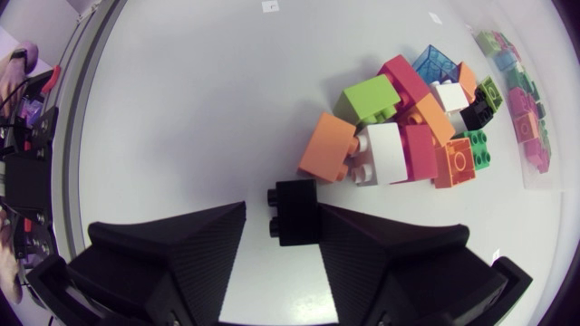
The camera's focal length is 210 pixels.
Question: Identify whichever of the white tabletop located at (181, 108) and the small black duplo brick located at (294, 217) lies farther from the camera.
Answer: the white tabletop

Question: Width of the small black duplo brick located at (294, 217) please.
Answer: 2.0 centimeters

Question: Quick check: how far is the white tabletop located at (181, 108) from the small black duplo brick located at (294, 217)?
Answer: 11.4 centimeters

